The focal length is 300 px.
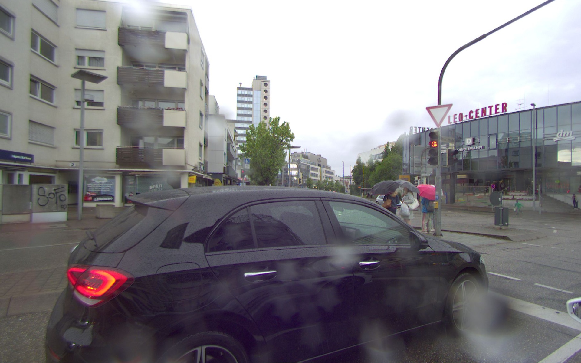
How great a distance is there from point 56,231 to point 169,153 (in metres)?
10.2

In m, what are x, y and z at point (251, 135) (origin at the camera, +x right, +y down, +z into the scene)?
(-4.30, -4.88, 31.10)

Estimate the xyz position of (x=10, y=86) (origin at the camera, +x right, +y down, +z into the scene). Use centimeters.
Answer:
(-1614, -534, 1705)

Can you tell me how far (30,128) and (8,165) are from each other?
3.12 m

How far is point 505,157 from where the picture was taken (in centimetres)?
3869

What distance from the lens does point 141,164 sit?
2177cm

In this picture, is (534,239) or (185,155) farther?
(185,155)

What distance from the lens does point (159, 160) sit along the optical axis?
21.6 metres

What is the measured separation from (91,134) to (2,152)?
10.0 metres

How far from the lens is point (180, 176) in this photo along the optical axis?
22.1 metres

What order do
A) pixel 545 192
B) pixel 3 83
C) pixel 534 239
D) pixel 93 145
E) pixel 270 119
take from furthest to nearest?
1. pixel 545 192
2. pixel 270 119
3. pixel 93 145
4. pixel 3 83
5. pixel 534 239

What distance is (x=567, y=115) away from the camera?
33952mm

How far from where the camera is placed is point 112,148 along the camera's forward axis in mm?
21490

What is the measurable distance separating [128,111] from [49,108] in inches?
197

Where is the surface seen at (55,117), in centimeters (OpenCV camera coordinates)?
(-1669, -450, 2096)

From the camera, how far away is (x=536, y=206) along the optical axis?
108 feet

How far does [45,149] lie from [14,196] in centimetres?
1087

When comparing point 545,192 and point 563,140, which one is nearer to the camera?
point 563,140

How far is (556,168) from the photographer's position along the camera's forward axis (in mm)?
40517

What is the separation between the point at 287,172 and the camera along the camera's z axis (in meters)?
32.6

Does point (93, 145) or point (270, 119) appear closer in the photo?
point (93, 145)

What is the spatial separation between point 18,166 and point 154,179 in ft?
24.3

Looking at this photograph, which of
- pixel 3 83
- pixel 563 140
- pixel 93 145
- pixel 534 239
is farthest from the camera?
pixel 563 140
